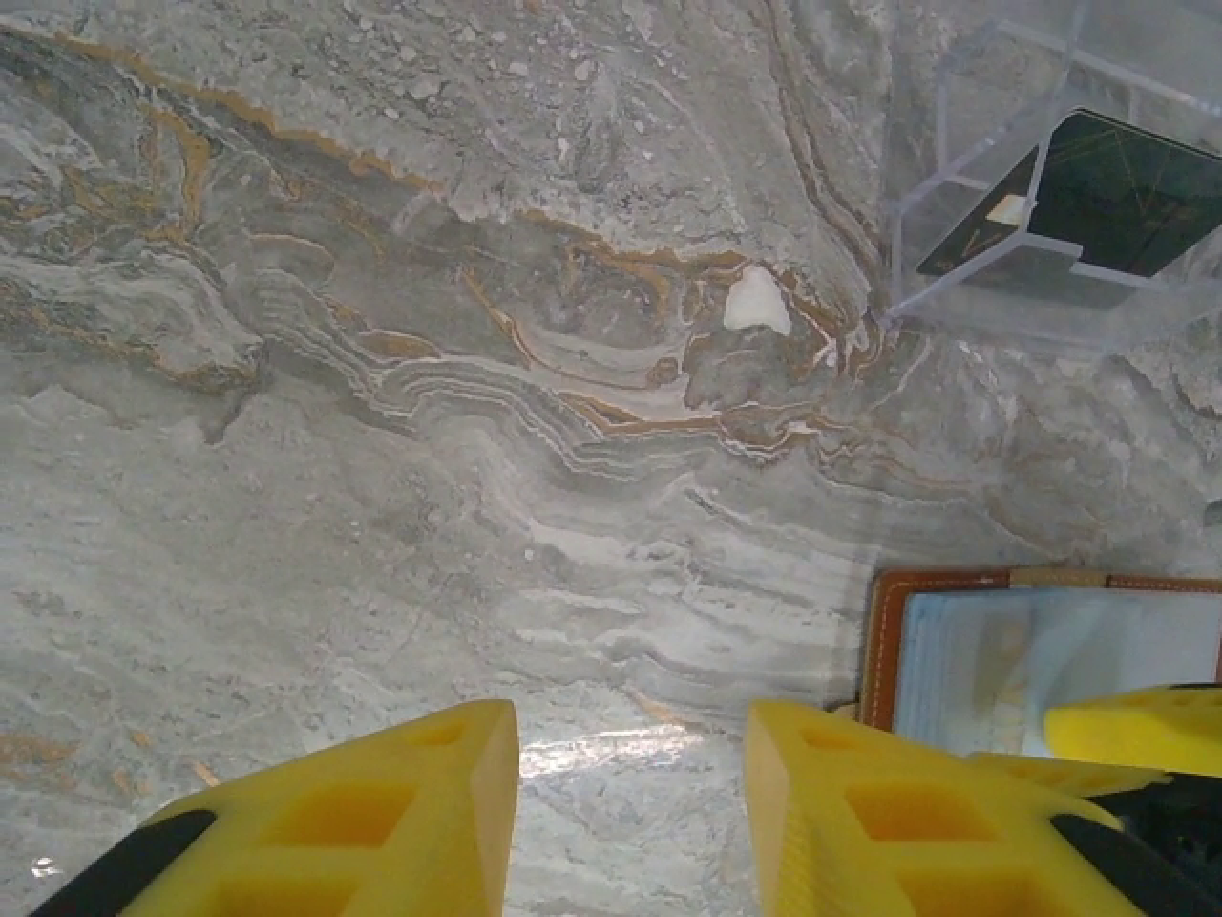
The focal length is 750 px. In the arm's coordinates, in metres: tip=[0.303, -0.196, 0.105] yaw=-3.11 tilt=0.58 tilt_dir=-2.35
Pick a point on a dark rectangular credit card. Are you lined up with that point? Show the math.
Dark rectangular credit card: at (1127, 191)
Where the gripper would land: (466, 588)
Error right in the image ≈ 0.171 m
Error up in the image ≈ 0.099 m
Image right, in the arm's axes = (cos(yaw), sin(yaw)) = (cos(-3.11), sin(-3.11)) = (-1.000, -0.032)
Image up, in the arm's axes = (-sin(yaw), cos(yaw)) = (0.032, -1.000)
Move = error right × image right + error up × image up = 0.171 × (-1.000, -0.032) + 0.099 × (0.032, -1.000) = (-0.168, -0.104) m
Target = tip + move = (0.303, -0.196) + (-0.168, -0.104) = (0.135, -0.300) m
Length of the move = √((-0.168)² + (-0.104)²) = 0.198 m
Lined up (within 0.02 m)? 0.198 ≥ 0.02, so no
